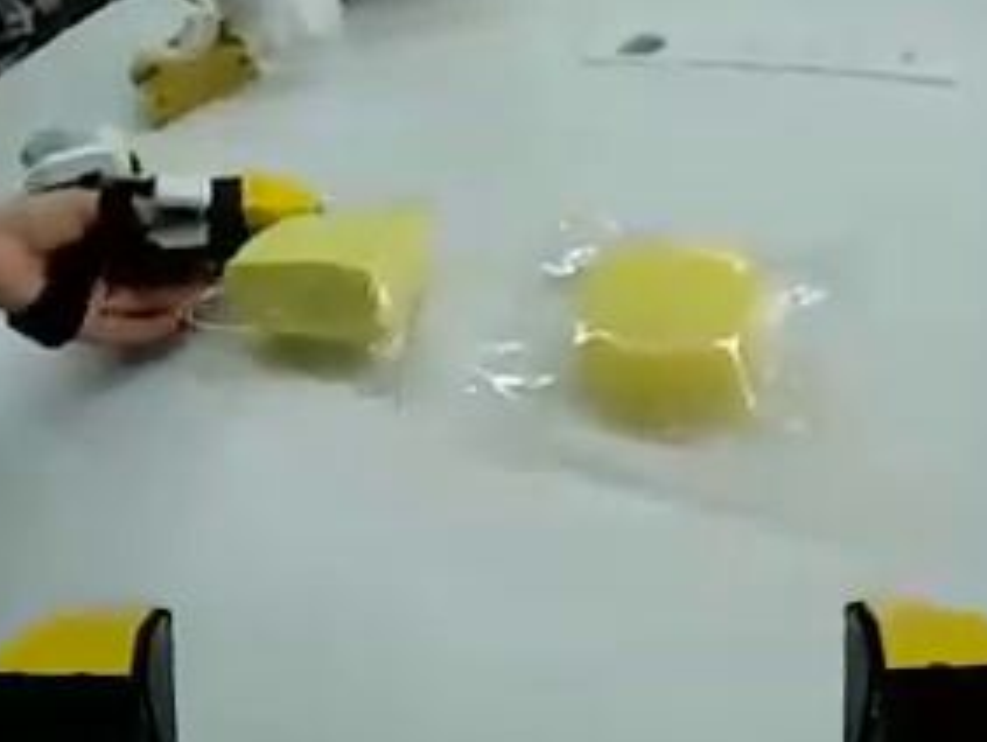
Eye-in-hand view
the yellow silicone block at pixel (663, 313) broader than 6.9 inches no
